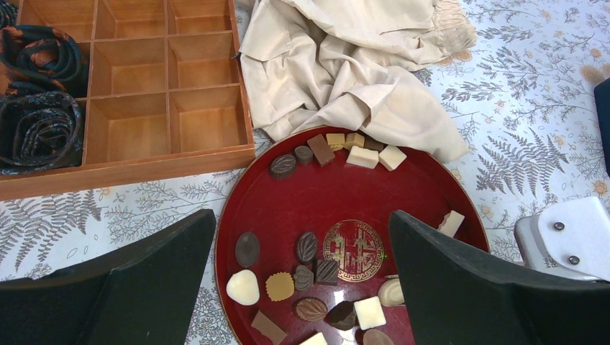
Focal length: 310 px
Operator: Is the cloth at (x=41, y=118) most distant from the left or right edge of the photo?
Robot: Right
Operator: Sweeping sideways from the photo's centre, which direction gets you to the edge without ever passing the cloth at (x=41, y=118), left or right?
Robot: Right
